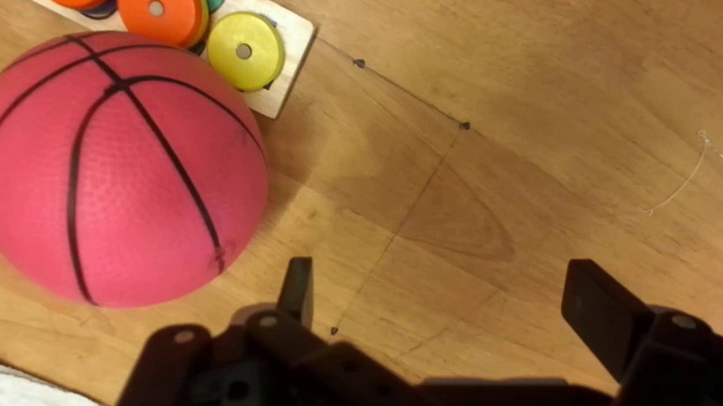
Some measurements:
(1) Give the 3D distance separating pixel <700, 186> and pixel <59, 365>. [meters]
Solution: 0.417
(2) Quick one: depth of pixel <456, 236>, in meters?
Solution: 0.286
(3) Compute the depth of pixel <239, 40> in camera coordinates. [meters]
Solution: 0.228
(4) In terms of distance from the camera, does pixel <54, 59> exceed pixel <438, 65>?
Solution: No.
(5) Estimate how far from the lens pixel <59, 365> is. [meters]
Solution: 0.310
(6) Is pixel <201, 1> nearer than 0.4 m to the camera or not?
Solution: Yes.
